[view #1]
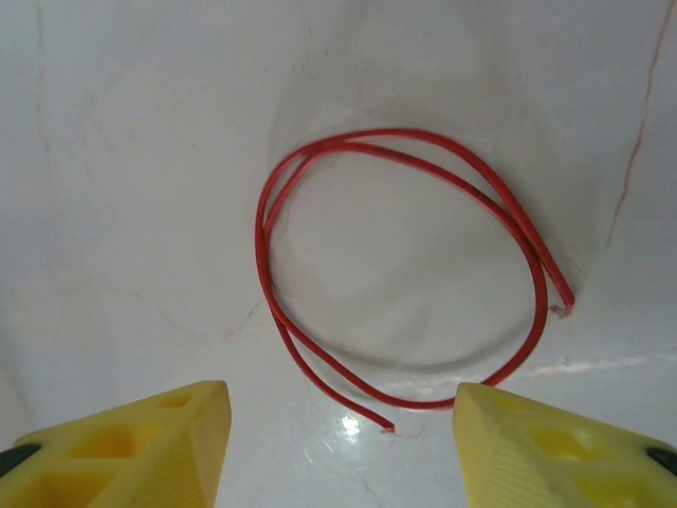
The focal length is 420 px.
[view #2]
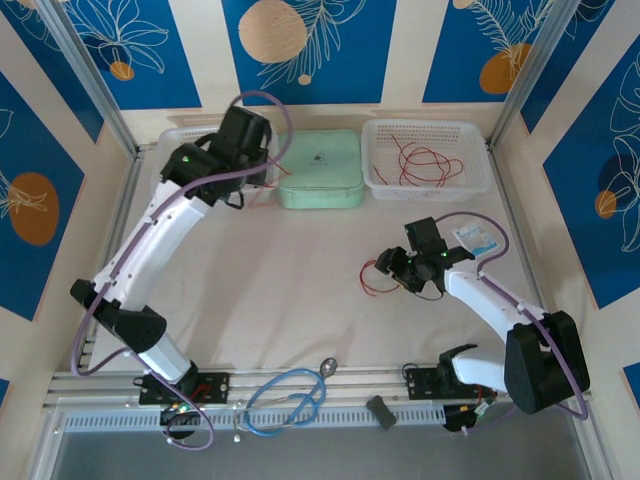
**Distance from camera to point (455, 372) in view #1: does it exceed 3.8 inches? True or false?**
True.

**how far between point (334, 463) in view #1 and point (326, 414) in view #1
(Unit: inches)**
~1.0 inches.

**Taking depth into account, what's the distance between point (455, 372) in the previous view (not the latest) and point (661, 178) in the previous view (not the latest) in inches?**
~3.2 inches.

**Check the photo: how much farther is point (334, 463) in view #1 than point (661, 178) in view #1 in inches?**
~3.2 inches.

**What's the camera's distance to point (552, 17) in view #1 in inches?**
~4.1 inches.

